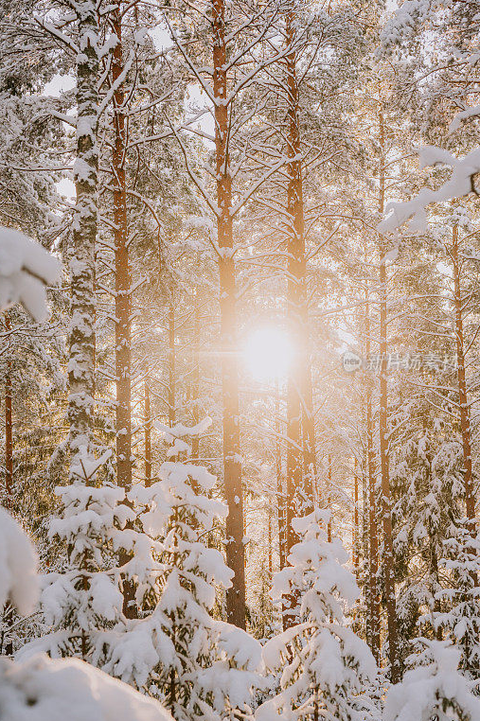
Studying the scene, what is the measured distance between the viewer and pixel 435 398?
1515cm

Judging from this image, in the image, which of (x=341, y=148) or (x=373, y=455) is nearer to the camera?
(x=341, y=148)

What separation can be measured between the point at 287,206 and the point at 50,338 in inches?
254

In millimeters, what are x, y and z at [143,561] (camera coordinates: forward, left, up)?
(4477, 934, -1945)

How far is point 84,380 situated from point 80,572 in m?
2.25

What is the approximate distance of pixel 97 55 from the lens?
618cm

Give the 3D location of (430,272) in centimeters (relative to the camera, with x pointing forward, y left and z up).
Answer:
(1430, -587, 273)

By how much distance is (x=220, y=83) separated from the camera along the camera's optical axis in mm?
7841

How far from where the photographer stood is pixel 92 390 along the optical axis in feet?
19.1

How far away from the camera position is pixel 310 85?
10.3m

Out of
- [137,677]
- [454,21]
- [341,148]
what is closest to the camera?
[137,677]

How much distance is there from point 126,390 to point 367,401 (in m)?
9.63

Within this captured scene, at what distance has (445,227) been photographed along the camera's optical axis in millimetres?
12835

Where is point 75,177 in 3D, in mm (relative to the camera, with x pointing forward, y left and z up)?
(6032, 2143, 2383)

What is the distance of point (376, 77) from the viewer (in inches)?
403

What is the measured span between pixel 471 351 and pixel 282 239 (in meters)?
10.7

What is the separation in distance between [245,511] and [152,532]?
14.9 m

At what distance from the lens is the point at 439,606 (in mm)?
16015

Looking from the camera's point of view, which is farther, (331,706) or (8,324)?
(8,324)

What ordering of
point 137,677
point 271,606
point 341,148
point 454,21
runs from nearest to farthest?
point 137,677, point 454,21, point 341,148, point 271,606

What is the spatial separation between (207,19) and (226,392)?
622 cm

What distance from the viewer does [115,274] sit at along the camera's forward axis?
9.57 metres

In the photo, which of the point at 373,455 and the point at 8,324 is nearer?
the point at 8,324
